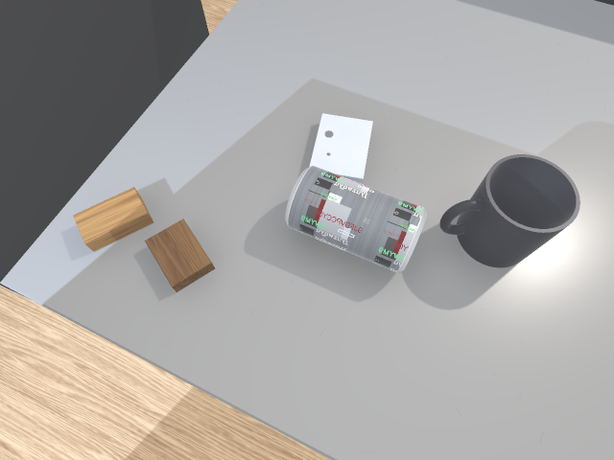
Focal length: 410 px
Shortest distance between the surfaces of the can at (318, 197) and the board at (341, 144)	0.016m
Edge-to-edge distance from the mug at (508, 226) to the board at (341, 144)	0.093m
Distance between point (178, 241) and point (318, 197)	0.145m
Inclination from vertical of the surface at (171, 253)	90 deg
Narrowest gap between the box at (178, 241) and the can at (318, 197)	0.081m
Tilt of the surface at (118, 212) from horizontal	0 deg
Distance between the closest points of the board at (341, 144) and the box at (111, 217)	0.172m
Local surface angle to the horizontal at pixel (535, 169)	89 deg
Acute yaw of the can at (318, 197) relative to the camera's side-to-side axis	25 deg
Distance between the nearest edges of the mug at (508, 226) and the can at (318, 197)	0.014m
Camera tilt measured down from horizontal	64 deg
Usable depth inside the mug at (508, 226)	0.081m
